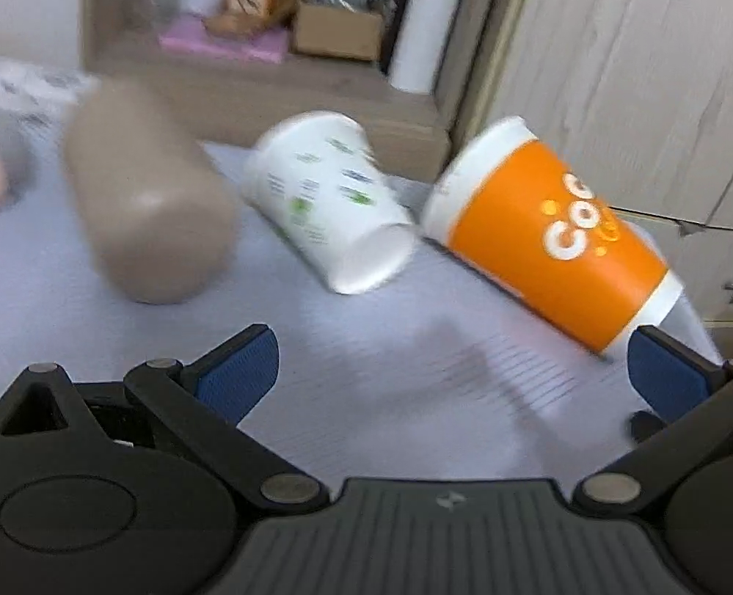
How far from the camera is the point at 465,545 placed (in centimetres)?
5.5

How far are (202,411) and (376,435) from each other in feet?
0.514

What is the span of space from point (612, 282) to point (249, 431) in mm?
186

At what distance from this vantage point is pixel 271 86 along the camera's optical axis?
2.044 feet

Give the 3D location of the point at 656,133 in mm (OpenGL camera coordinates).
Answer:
(354, 194, -582)

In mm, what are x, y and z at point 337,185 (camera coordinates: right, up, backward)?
(-14, 54, -263)

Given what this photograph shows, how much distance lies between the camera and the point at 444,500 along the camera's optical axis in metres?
0.063

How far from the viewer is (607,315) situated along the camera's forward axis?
0.855ft

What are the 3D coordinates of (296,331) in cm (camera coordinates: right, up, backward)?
(-3.5, -1.7, -26.8)

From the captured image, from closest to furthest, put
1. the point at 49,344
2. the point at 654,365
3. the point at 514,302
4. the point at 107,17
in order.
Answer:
the point at 654,365, the point at 49,344, the point at 514,302, the point at 107,17

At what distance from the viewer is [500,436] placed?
0.798ft

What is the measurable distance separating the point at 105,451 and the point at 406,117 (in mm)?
618

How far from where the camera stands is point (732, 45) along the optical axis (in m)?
0.490

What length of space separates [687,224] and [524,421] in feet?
1.970

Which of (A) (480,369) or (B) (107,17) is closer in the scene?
(A) (480,369)

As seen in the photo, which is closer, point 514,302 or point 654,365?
point 654,365

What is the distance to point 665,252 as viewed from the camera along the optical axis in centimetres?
72.4

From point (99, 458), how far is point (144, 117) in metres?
0.215

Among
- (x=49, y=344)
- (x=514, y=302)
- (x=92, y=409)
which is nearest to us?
(x=92, y=409)

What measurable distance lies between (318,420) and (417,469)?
0.047m

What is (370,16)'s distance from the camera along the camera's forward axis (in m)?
0.665

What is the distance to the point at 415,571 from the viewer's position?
0.052 metres

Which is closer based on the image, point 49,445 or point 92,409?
point 49,445
